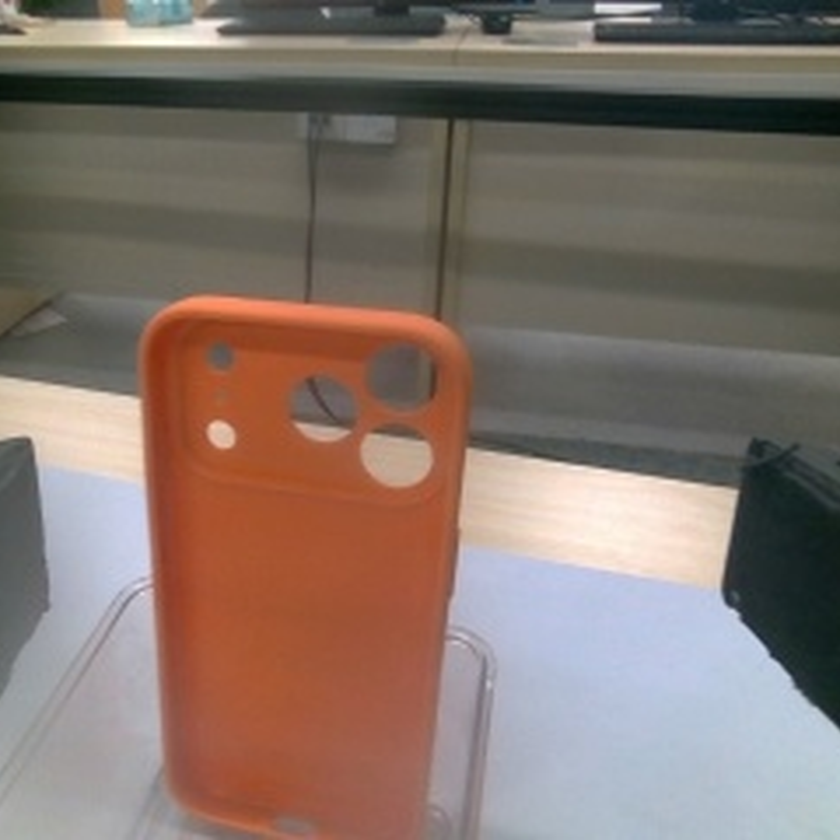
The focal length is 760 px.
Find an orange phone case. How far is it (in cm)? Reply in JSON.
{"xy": [306, 537], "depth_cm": 18.7}
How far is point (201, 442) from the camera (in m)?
0.18
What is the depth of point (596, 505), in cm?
38.1
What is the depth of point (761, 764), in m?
0.23
